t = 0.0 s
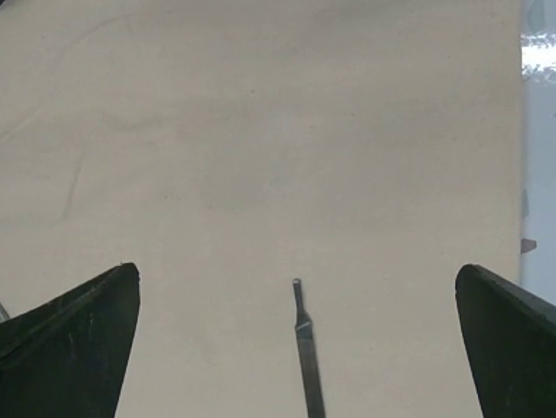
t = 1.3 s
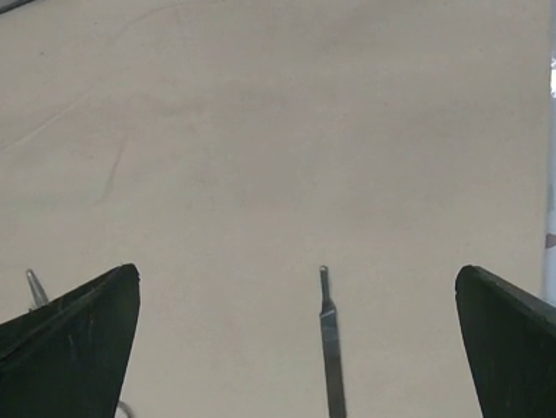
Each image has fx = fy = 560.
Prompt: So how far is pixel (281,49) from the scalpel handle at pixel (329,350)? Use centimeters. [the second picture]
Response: 17.9 cm

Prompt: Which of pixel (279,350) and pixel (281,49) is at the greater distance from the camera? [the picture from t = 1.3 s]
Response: pixel (279,350)

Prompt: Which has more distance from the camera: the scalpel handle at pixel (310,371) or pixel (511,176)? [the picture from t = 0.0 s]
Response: the scalpel handle at pixel (310,371)

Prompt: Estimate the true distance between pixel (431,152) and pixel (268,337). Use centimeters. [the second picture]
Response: 15.3 cm

